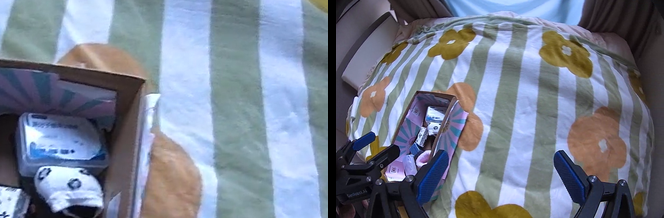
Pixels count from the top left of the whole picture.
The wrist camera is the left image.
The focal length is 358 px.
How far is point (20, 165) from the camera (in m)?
0.342
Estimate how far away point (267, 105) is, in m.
0.480
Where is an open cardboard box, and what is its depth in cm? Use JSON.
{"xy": [127, 178], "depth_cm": 31.3}
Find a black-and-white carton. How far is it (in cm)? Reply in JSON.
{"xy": [3, 215], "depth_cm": 32.3}
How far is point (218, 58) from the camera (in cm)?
49.4
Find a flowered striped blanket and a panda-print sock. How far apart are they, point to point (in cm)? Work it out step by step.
Flowered striped blanket: at (257, 62), depth ~ 49.4 cm
Panda-print sock: at (67, 190), depth ~ 33.3 cm
Offset in the image plane ~ 28.6 cm
Depth offset = 49.4 - 33.3 = 16.1 cm
Distance = sqrt(offset in the image plane**2 + depth offset**2) = sqrt(28.6**2 + 16.1**2) = 32.8 cm
